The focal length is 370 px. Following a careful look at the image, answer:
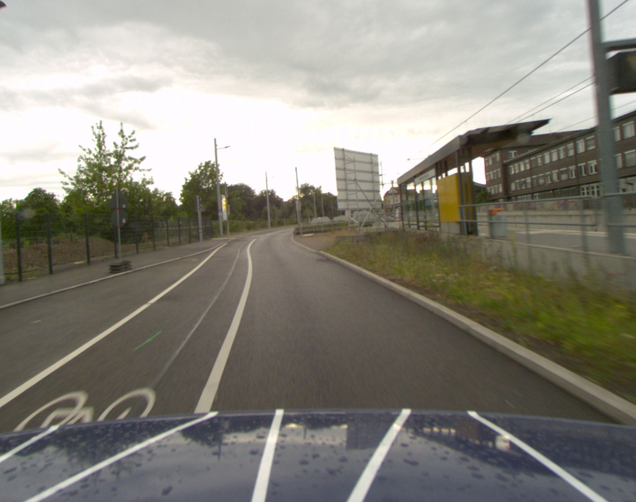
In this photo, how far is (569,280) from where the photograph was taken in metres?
6.24

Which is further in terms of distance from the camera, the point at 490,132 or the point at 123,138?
the point at 123,138

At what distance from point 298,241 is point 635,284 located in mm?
21594

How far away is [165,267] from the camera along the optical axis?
46.5 ft

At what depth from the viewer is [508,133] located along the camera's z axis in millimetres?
11637

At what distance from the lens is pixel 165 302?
25.8ft

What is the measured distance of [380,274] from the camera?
33.5 feet

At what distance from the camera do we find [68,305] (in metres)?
7.95

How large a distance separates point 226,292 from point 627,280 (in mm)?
7278

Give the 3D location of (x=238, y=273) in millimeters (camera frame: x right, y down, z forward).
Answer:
(-2669, 702, 12092)

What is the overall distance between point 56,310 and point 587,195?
7594 centimetres

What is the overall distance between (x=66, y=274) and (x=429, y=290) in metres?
12.2

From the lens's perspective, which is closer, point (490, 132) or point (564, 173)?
point (490, 132)

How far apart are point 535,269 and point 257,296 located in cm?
560

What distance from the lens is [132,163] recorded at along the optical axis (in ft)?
115

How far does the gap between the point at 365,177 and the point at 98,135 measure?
30912 mm

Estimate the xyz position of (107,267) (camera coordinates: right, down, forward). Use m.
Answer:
(-8.34, 0.66, 14.01)

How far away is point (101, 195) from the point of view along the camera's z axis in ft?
115

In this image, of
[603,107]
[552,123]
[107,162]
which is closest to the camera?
[603,107]

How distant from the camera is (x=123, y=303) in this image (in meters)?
8.00

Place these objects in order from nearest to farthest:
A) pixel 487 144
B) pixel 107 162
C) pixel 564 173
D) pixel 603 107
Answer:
pixel 603 107, pixel 487 144, pixel 107 162, pixel 564 173

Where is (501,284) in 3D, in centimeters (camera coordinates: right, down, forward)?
(352, 61, 783)

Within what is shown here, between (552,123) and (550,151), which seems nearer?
(552,123)
